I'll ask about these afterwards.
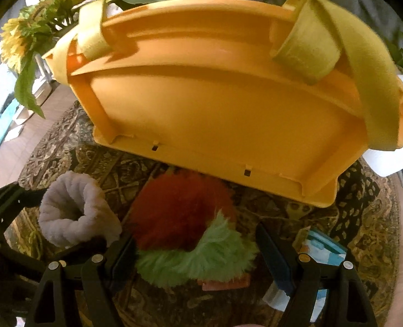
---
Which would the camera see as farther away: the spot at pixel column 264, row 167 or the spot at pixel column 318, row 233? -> spot at pixel column 264, row 167
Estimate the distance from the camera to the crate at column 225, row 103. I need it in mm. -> 99
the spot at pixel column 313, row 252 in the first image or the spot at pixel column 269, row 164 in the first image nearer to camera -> spot at pixel column 313, row 252 in the first image
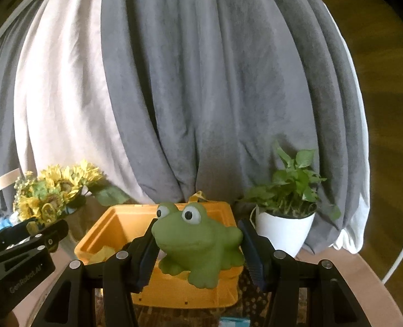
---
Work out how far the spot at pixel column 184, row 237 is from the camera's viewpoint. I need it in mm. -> 80
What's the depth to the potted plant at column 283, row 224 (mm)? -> 282
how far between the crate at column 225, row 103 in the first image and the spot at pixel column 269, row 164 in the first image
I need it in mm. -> 69
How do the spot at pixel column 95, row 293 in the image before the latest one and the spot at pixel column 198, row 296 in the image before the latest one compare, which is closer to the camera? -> spot at pixel column 95, row 293 in the image before the latest one
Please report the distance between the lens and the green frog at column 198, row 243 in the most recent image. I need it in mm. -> 78
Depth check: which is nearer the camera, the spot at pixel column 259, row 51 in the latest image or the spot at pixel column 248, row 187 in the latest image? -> spot at pixel column 259, row 51 in the latest image
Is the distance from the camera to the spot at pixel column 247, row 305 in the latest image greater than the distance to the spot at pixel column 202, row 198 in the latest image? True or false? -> false
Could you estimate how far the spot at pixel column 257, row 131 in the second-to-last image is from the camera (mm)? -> 110
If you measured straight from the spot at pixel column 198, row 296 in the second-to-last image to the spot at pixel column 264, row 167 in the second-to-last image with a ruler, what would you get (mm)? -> 125
